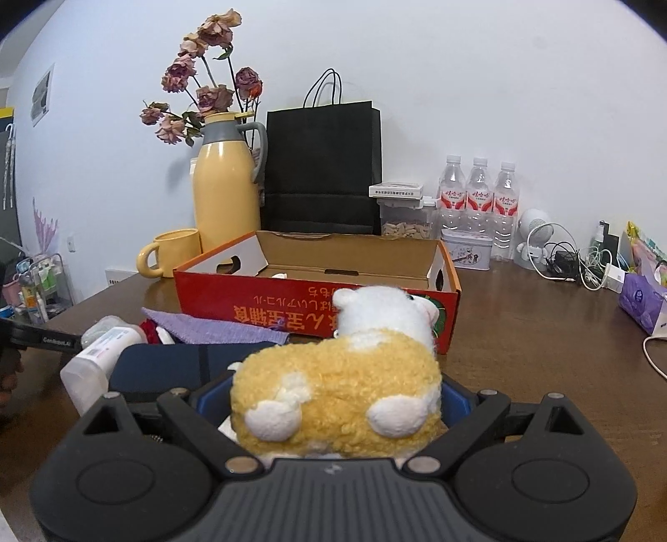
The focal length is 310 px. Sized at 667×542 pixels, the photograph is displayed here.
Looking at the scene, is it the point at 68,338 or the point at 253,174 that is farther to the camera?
the point at 253,174

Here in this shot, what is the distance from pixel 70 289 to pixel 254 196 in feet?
5.35

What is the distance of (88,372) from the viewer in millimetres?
173

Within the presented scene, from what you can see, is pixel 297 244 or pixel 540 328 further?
pixel 297 244

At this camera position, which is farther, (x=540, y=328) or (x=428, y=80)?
(x=428, y=80)

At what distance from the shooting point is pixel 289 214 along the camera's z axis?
67.3cm

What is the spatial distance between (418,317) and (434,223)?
1.774 feet

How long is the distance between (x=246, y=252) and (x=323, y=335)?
9.90 inches

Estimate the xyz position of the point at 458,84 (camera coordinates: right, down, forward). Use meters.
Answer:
(0.282, -0.492, 0.539)

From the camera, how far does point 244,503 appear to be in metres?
0.04

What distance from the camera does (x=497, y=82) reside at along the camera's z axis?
19.87 inches

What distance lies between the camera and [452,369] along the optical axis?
0.28 m

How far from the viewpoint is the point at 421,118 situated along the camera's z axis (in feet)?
1.97

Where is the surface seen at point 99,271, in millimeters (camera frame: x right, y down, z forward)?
(-1141, -141, 1184)

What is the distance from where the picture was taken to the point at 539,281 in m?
0.52

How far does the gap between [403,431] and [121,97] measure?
1394 mm

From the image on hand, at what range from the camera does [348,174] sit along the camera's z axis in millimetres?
597

